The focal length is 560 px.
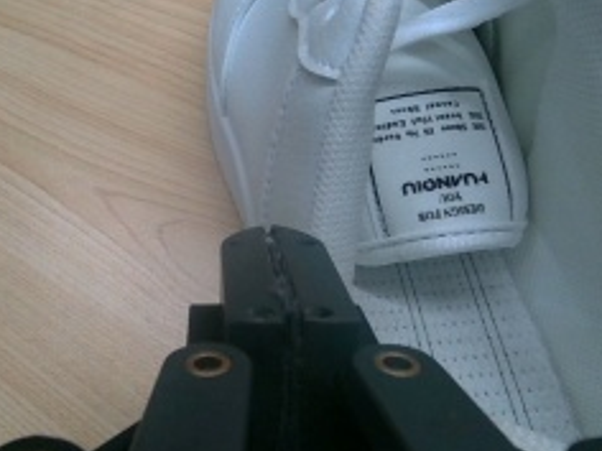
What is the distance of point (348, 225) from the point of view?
0.12m

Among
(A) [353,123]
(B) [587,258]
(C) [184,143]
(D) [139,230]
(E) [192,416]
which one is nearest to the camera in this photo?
(E) [192,416]

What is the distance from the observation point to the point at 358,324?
80 mm

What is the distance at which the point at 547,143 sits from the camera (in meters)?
0.15

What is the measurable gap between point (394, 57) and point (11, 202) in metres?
0.15

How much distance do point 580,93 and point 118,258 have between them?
0.15 metres

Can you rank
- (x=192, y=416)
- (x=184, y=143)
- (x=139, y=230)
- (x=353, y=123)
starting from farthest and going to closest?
(x=184, y=143) > (x=139, y=230) > (x=353, y=123) > (x=192, y=416)

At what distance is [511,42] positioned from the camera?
0.16 m

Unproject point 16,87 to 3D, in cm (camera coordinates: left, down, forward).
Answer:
(13.0, -6.4, 24.0)

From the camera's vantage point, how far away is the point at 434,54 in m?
0.15

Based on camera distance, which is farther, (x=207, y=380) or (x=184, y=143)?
(x=184, y=143)

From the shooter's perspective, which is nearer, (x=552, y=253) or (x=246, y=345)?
(x=246, y=345)

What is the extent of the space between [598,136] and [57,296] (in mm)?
166

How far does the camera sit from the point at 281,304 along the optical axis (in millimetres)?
84

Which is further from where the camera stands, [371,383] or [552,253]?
[552,253]

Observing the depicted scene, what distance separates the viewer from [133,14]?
0.879 feet

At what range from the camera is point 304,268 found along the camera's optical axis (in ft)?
0.31

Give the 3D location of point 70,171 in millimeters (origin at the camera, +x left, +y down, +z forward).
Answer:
(94, -22, 215)

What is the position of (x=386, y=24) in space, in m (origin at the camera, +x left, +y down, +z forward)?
(-0.017, -0.041, 0.118)

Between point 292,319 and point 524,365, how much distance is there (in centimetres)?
9.4

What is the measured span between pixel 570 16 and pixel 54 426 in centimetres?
17.0

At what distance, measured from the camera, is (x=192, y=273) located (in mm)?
192

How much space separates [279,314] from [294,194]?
0.05 m
